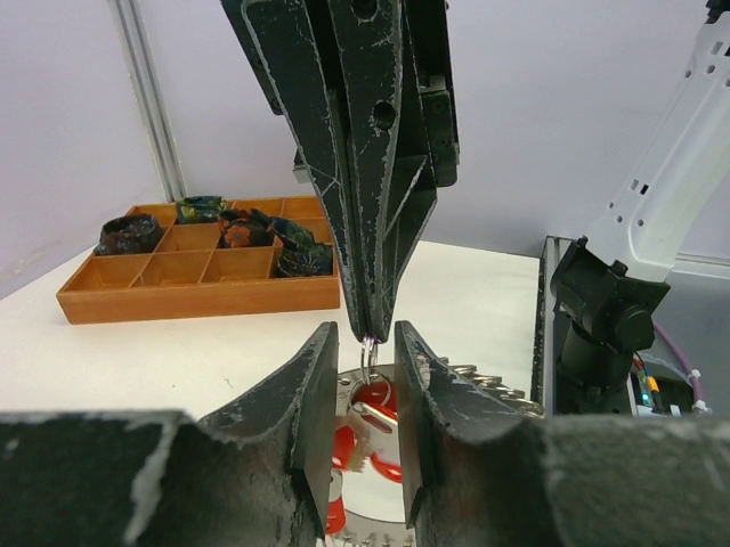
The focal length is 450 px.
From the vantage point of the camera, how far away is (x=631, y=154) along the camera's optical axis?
0.632 m

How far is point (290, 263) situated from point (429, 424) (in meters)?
0.524

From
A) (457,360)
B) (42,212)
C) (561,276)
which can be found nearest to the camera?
(561,276)

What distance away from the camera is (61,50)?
0.657m

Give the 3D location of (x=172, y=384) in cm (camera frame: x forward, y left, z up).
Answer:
(47.9, 21.6, -12.1)

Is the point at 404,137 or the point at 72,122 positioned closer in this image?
the point at 404,137

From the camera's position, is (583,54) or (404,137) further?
(583,54)

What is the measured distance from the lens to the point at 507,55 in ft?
2.010

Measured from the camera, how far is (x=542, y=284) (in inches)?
24.60

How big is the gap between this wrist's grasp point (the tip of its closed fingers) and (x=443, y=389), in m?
0.062

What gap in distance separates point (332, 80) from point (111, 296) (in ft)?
1.679

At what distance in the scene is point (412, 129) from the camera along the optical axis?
0.569ft

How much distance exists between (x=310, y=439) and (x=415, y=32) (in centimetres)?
15.0

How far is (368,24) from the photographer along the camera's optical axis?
13.1 centimetres

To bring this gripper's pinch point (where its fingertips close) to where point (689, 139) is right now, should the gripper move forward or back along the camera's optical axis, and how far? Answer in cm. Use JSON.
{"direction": "forward", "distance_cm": 17.4}

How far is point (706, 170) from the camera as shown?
0.327m

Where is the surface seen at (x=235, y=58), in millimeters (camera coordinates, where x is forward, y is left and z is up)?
(734, 227, 356)

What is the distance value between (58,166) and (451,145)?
2.378 feet

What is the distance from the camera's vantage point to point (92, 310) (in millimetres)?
553

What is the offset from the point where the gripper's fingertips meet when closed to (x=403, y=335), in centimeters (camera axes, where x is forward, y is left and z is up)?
(-2.2, -1.1, 0.1)

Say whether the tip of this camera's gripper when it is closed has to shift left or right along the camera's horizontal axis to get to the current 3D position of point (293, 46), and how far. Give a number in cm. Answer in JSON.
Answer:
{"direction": "left", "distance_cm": 2.2}

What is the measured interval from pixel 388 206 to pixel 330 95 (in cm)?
4.8

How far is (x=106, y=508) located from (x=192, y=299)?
22.27 inches

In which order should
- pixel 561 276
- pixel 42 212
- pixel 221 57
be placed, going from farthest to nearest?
pixel 221 57 > pixel 42 212 > pixel 561 276

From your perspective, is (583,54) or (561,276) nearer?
(561,276)

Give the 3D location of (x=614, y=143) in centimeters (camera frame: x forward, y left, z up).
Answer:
(63.2, -34.7, 18.6)

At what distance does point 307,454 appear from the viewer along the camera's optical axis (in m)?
0.073
